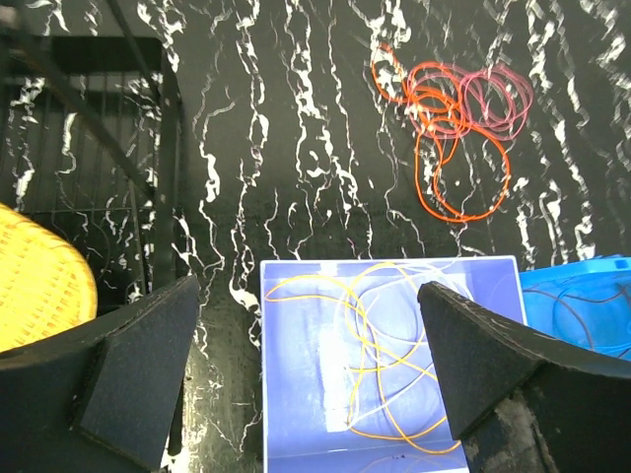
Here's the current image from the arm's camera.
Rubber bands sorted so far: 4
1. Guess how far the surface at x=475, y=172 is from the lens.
44.5 centimeters from the camera.
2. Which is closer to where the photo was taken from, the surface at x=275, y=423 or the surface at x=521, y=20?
The surface at x=275, y=423 is closest.
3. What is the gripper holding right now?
Nothing
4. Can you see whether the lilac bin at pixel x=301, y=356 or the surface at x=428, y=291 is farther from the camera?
The lilac bin at pixel x=301, y=356 sits farther back.
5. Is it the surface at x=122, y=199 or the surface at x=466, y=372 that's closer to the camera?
Should be the surface at x=466, y=372.
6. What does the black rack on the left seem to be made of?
It seems to be made of metal wire.
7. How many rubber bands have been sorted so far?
4 rubber bands have been sorted so far.
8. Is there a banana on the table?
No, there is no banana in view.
